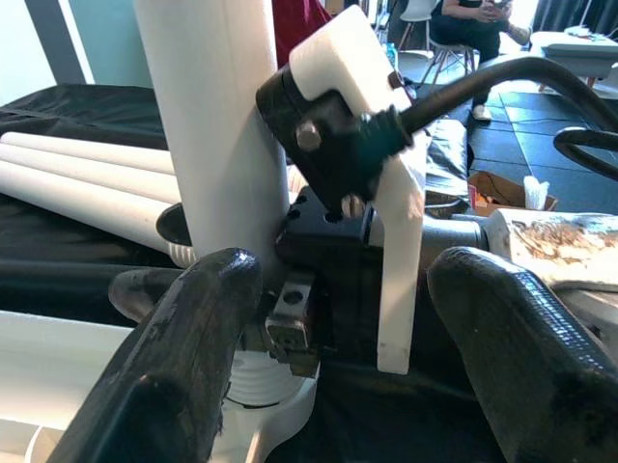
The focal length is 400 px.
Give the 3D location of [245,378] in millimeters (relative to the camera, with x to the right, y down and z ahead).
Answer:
(-29, 64, 169)

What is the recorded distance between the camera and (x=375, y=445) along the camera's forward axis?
0.189m

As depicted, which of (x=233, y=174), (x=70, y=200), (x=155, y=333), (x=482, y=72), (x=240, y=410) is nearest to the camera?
(x=155, y=333)

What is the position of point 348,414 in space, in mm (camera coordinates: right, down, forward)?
(19, 97, 203)

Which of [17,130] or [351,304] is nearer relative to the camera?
[351,304]

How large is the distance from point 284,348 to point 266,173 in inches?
2.23

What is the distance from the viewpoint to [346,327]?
13.5 centimetres

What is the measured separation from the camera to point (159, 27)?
0.325 ft

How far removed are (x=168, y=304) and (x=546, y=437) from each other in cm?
6.7

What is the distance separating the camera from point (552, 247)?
114mm

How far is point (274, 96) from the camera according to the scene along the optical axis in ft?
0.328

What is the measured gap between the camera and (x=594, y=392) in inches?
2.18

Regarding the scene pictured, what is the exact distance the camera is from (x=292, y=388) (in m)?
0.182

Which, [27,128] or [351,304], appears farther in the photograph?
[27,128]

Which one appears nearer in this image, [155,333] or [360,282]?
[155,333]

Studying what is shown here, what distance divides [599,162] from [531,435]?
100 mm

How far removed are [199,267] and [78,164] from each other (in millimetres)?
343

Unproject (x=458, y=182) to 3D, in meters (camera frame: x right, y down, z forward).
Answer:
(0.172, -0.058, 0.453)

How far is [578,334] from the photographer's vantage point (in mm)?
61

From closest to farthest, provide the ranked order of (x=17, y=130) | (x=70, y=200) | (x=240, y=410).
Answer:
(x=240, y=410) < (x=70, y=200) < (x=17, y=130)

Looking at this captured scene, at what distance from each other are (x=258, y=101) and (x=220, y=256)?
44mm

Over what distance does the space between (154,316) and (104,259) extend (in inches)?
10.75

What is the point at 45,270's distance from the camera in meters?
0.258
